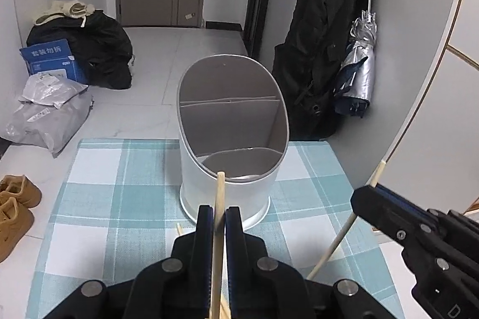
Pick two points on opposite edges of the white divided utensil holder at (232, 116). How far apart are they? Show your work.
Physical size ~ 10.9 cm
Edge pixels: (179, 143), (288, 140)
Size in pixels = sqrt((288 - 179)**2 + (143 - 140)**2) = 109 px
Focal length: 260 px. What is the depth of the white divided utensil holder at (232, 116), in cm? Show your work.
Depth = focal length * physical size / size in pixels = 260 * 10.9 / 109 = 26.0 cm
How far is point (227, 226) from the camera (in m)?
0.104
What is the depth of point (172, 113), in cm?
121.6
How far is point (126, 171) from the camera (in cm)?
36.3
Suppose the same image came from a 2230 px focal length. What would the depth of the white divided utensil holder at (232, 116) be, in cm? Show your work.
Depth = focal length * physical size / size in pixels = 2230 * 10.9 / 109 = 223.0 cm
